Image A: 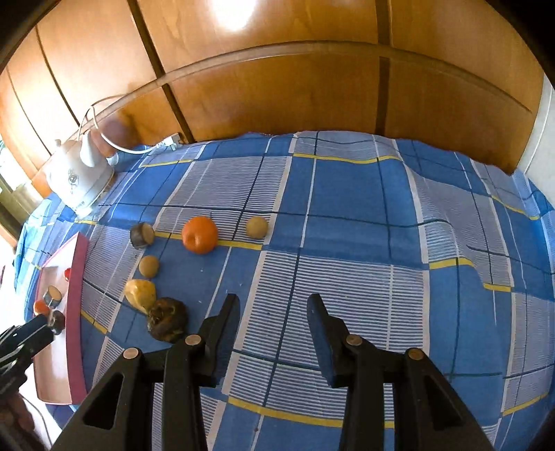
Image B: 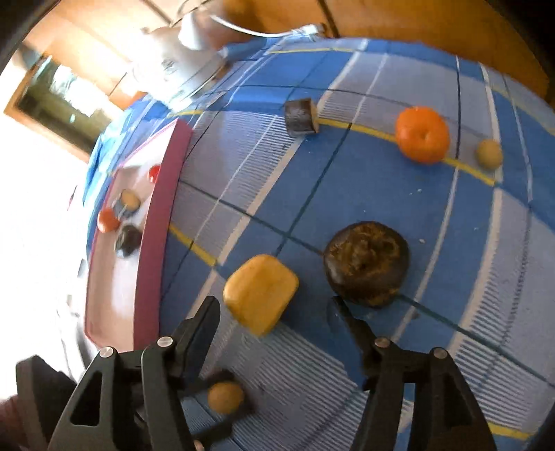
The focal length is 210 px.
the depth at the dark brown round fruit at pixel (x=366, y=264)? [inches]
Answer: The distance from the camera to the dark brown round fruit at pixel (x=366, y=264) is 4.0 in.
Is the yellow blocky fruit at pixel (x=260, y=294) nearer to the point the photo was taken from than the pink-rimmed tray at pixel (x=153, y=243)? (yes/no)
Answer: Yes.
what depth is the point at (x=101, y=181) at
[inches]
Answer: The distance between the lens and the point at (x=101, y=181) is 19.2 in.
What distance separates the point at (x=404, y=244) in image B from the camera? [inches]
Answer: The distance between the camera and the point at (x=404, y=244) in image B comes out to 3.9 in.
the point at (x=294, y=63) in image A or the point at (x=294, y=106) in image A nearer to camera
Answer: Comparing how far the point at (x=294, y=63) in image A and the point at (x=294, y=106) in image A are from the camera, the nearer is the point at (x=294, y=63) in image A.
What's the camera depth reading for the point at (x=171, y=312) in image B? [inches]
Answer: From where the picture was taken, the point at (x=171, y=312) in image B is about 6.8 in away.
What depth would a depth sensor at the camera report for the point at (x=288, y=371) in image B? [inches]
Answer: The scene depth at the point at (x=288, y=371) in image B is 4.7 in.
